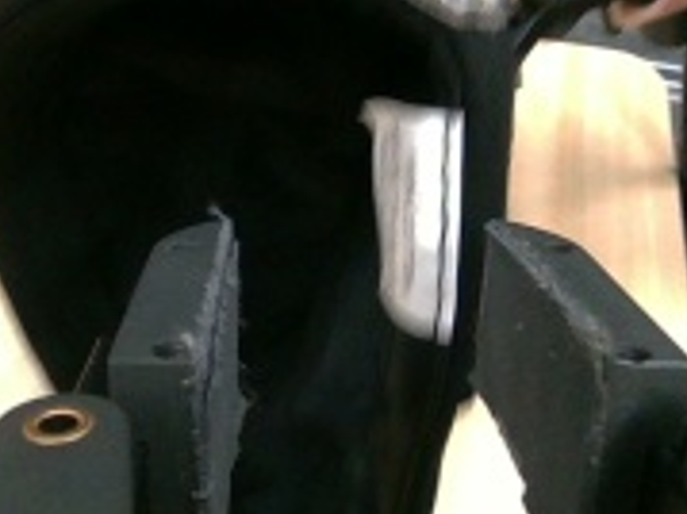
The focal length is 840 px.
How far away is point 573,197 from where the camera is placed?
1.257ft

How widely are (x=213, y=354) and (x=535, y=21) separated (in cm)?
15.4

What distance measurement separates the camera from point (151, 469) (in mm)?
77

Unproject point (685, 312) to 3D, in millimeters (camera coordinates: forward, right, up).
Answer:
(353, 140, -23)

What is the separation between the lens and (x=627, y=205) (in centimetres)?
38.3

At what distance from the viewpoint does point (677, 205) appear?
386 mm

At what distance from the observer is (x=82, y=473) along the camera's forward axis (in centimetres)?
6.4

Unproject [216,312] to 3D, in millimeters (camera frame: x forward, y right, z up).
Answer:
(90, -14, -6)

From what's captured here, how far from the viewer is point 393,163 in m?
0.162

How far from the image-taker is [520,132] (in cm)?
40.2

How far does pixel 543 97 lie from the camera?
0.417m

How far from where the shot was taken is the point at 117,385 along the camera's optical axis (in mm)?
75

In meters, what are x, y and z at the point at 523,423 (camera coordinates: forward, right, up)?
(0.098, 0.021, -0.019)
